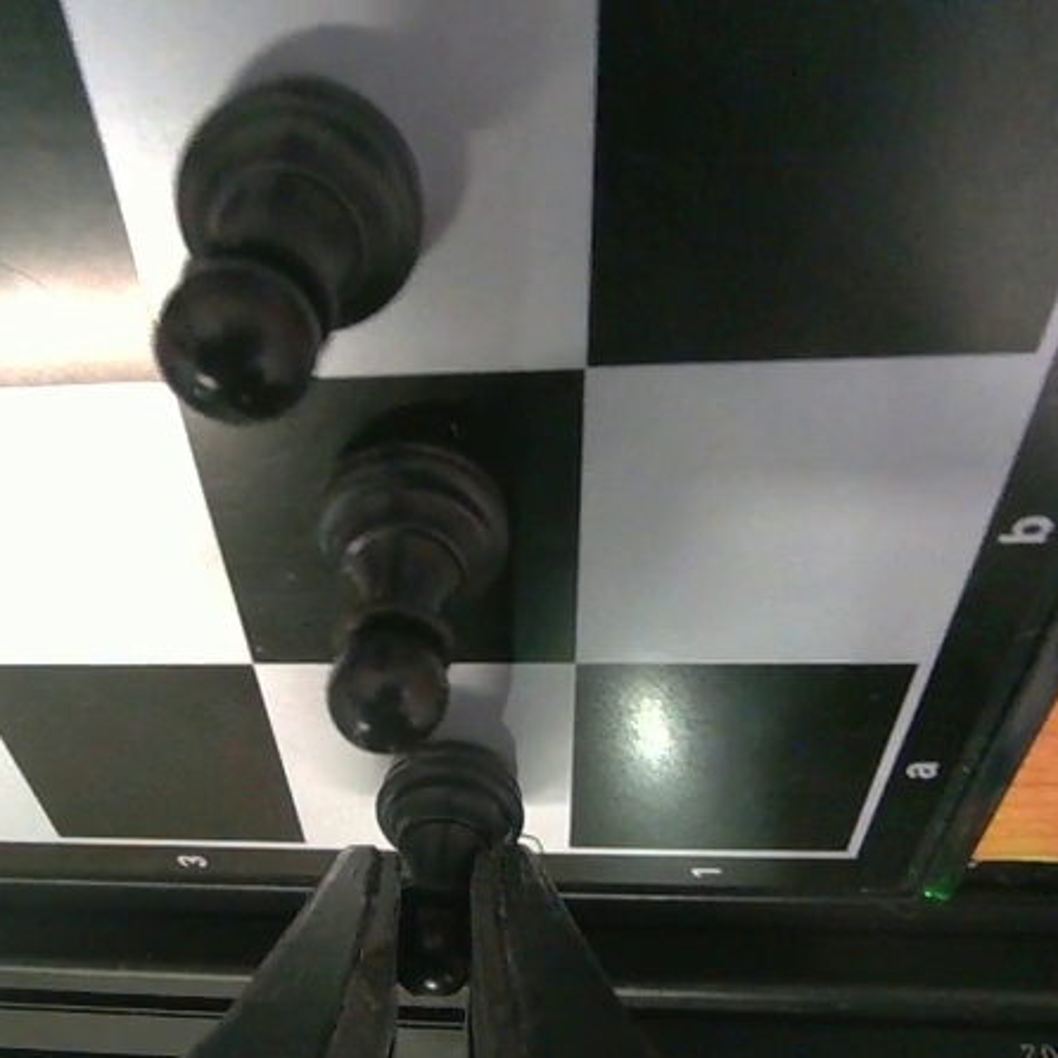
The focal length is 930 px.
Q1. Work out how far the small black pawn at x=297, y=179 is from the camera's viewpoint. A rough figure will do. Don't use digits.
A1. Two inches.

